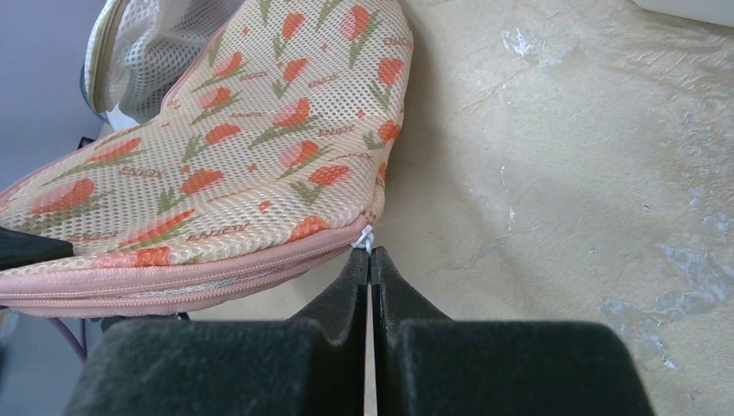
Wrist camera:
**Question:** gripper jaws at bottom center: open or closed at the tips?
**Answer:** closed at the tips

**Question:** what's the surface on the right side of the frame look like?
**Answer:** It's beige with uneven, pale scuffed or worn patches.

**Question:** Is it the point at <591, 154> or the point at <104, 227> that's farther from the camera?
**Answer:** the point at <591, 154>

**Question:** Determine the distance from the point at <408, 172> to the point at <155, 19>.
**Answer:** approximately 22.4 cm

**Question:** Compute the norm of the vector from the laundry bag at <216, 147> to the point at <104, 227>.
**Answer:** approximately 7.6 cm

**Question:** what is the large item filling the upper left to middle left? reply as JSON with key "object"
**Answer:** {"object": "mesh zippered bag"}

